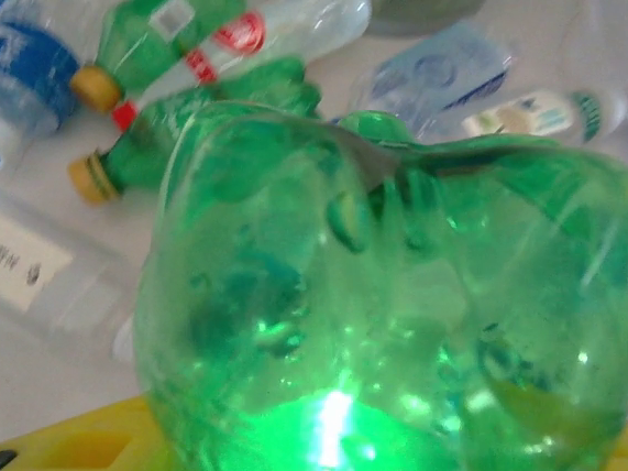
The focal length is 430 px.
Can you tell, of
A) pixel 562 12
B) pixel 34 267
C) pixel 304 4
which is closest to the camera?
pixel 34 267

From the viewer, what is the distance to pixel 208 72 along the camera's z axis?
0.974ft

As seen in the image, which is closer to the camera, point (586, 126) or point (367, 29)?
point (586, 126)

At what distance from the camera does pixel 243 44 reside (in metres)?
0.298

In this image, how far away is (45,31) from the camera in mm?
291

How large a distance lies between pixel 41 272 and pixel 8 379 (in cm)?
7.9

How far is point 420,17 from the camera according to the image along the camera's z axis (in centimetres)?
36.4

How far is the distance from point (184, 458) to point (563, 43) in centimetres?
45.7

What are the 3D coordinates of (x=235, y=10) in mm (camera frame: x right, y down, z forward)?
(-63, -181, 350)

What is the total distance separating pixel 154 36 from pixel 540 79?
0.310m

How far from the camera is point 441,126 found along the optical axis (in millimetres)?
262

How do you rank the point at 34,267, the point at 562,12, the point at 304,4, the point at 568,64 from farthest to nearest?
1. the point at 562,12
2. the point at 568,64
3. the point at 304,4
4. the point at 34,267

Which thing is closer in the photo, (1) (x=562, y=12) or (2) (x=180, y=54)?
(2) (x=180, y=54)

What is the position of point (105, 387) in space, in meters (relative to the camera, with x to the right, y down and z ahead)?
(-0.115, 0.084, 0.240)

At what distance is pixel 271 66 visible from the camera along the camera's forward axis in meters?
0.280

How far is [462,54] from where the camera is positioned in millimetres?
290

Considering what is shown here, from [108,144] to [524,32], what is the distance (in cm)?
37.0

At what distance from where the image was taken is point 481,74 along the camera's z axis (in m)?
0.288

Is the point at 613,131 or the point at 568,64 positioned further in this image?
the point at 568,64

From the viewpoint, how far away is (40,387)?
0.784 ft

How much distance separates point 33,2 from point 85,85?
0.229 ft

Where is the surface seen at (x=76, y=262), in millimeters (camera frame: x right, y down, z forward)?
(-116, 13, 214)

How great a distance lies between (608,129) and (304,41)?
0.754 feet
